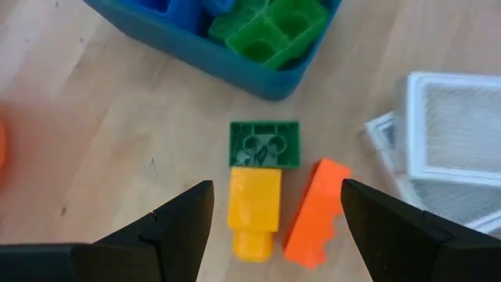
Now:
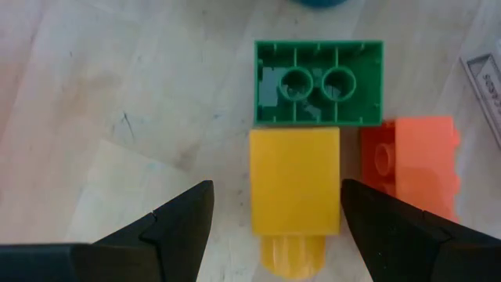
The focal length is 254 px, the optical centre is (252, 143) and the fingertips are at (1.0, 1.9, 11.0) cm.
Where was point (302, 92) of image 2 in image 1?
[257, 149]
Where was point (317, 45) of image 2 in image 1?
[264, 124]
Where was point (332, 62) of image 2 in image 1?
[274, 133]
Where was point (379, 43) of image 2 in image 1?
[297, 123]
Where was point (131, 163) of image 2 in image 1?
[152, 191]
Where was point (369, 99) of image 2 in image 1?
[293, 153]
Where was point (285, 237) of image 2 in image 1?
[248, 231]
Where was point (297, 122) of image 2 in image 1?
[254, 165]
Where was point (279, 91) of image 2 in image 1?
[244, 148]
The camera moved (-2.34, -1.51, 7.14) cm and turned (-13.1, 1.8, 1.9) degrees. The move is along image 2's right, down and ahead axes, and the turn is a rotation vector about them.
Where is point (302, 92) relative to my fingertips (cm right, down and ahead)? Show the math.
In image 1: (257, 149)
Lens distortion: small
Corrected for the turn = (257, 149) rotated by (13.1, -1.8, -1.9) degrees = (248, 90)
Parallax in x = 248 - 302 = -54 px
Pixels from centre = 248 - 252 = -4 px
Depth = (focal length * move right - pixels from centre * move ahead) / parallax = (254 * (-2.34) - (-4) * 7.14) / (-54) = (-594.36 - (-28.56)) / (-54) = -565.8 / (-54) = 10.5 cm
Right of the camera = (x - centre x) * depth / focal length = (302 - 252) * 10.5 / 254 = 2.1 cm
Down from the camera = (y - centre y) * depth / focal length = (92 - 143) * 10.5 / 254 = -2.1 cm
Offset = (right, down, depth) - fingertips = (2.1, -2.1, 10.5) - (1.0, 1.9, 11.0) = (1.1, -4.0, -0.5) cm
If I closed now, would that point be between the fingertips? no
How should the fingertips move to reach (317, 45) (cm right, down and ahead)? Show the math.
In image 1: (264, 124)
Lens distortion: small
Corrected for the turn = (264, 124) rotated by (13.1, -1.8, -1.9) degrees = (255, 63)
Parallax in x = 255 - 317 = -62 px
Pixels from centre = 255 - 252 = 3 px
Depth = (focal length * move right - pixels from centre * move ahead) / parallax = (254 * (-2.34) - 3 * 7.14) / (-62) = (-594.36 - 21.42) / (-62) = -615.78 / (-62) = 9.9 cm
Right of the camera = (x - centre x) * depth / focal length = (317 - 252) * 9.9 / 254 = 2.5 cm
Down from the camera = (y - centre y) * depth / focal length = (45 - 143) * 9.9 / 254 = -3.8 cm
Offset = (right, down, depth) - fingertips = (2.5, -3.8, 9.9) - (1.0, 1.9, 11.0) = (1.5, -5.7, -1.1) cm
If I closed now, would that point be between the fingertips? no
